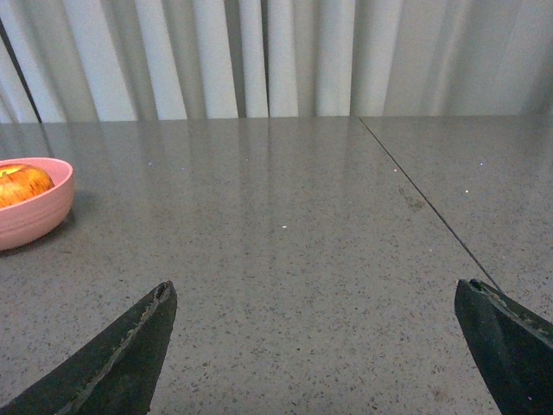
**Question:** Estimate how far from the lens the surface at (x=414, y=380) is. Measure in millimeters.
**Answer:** about 214 millimeters

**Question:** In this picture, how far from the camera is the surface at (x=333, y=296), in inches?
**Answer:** about 10.9 inches

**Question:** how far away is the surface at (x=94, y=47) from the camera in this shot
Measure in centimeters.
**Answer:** about 65.3 centimeters

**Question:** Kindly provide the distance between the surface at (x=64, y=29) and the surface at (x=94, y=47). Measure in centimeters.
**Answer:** about 6.3 centimeters

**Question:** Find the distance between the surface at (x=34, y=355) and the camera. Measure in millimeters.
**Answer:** about 234 millimeters

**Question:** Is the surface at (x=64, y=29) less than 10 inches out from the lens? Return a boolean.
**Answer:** false

